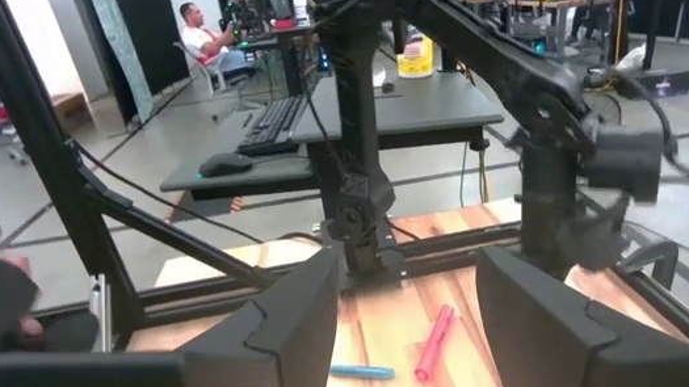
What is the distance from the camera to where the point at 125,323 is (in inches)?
25.12

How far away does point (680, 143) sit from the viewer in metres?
2.843

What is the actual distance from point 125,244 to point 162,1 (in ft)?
13.623

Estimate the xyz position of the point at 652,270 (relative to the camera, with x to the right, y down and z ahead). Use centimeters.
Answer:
(45.5, 11.4, 59.6)

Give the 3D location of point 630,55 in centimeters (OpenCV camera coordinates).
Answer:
(279.2, -134.4, 394.7)

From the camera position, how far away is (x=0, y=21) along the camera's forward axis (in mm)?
468

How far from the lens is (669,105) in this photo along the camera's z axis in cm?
348.9

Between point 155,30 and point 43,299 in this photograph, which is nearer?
point 43,299

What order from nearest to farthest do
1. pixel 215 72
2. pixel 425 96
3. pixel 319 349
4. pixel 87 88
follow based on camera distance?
pixel 319 349 → pixel 425 96 → pixel 215 72 → pixel 87 88

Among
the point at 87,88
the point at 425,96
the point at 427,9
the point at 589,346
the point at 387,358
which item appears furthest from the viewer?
the point at 87,88

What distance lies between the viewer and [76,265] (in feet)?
8.043

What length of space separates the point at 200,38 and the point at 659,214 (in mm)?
4329

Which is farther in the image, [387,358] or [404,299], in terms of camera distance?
[404,299]

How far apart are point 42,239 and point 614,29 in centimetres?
513.1

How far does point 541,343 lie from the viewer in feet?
0.240

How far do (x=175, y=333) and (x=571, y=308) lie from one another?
658 mm

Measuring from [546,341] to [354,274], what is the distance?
60.4cm

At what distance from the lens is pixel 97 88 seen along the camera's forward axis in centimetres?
526.9

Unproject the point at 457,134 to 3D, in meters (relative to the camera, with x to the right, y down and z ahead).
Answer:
(0.245, -0.128, 0.907)

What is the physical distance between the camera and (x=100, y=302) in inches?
23.36

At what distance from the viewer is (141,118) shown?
5059 mm

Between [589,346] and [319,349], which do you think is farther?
[319,349]

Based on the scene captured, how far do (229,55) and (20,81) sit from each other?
4.346m
